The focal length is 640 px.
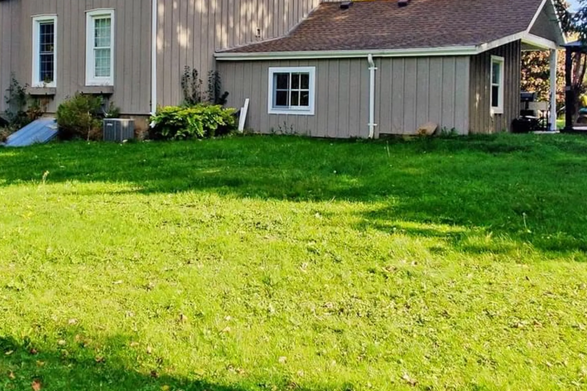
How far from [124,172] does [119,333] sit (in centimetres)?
672

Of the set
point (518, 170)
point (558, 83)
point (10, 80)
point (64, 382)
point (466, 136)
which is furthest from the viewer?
point (558, 83)

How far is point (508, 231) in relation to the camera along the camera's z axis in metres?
7.45

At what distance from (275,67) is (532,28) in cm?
687

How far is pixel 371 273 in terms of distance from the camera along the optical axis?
19.9 ft

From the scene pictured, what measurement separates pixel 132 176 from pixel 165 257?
4.61 m

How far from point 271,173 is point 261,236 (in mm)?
3513

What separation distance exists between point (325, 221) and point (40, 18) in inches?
537

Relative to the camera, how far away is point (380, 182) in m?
9.86

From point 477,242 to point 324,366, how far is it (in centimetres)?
323

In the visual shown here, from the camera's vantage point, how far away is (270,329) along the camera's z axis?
4.90 metres

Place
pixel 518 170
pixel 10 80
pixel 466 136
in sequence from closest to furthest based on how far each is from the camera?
pixel 518 170 < pixel 466 136 < pixel 10 80

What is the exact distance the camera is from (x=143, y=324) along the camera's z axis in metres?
4.91

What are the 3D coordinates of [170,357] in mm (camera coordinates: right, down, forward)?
(-831, 1056, 4404)

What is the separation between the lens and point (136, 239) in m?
6.99

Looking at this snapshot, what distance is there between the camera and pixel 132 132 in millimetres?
16031

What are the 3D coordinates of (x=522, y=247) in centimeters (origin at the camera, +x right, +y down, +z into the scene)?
(228, 49, 690)

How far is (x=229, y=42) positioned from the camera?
18.2 m

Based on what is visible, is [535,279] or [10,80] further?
[10,80]

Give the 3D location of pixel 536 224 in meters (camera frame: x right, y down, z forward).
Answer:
(2.71, 0.29, 7.71)

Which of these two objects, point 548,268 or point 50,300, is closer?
point 50,300

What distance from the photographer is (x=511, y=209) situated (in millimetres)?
8255
